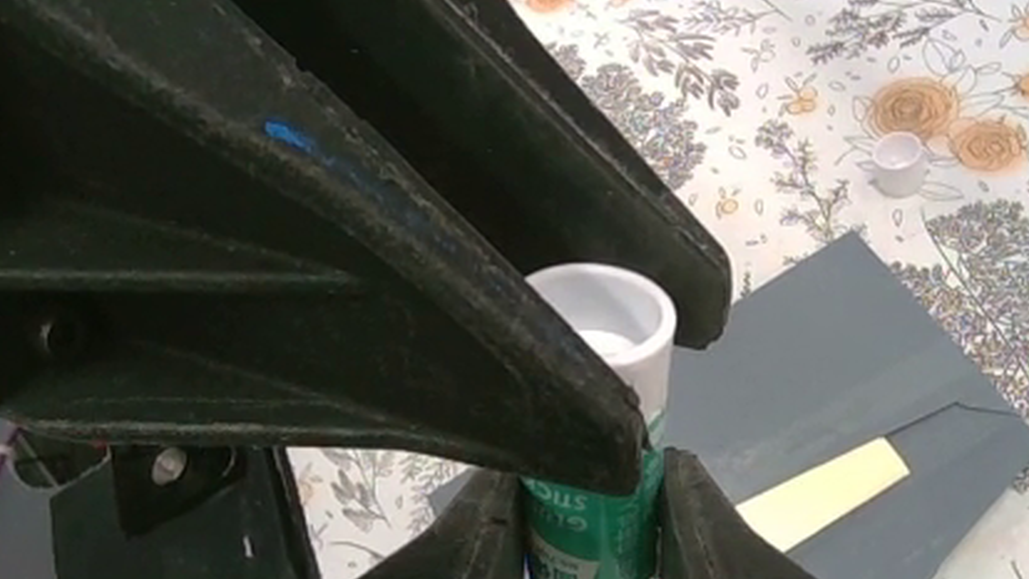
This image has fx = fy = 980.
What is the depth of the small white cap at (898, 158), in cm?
40.7
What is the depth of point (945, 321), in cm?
38.8
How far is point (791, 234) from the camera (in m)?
0.434
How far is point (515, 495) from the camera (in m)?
0.128
